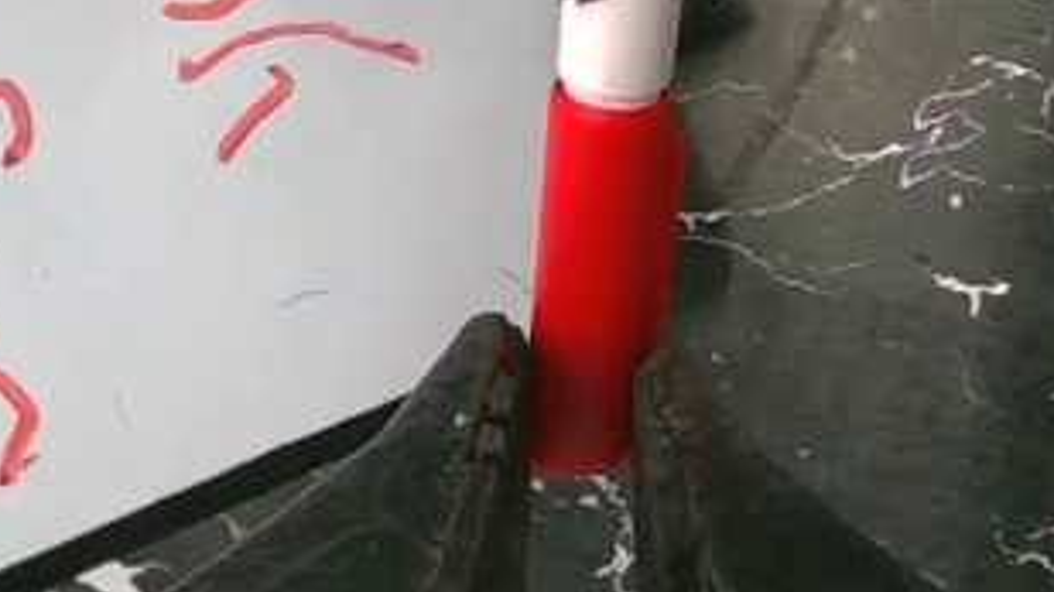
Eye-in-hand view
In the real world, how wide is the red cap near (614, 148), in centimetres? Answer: about 1.2 cm
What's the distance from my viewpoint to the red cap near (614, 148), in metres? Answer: about 0.126 m
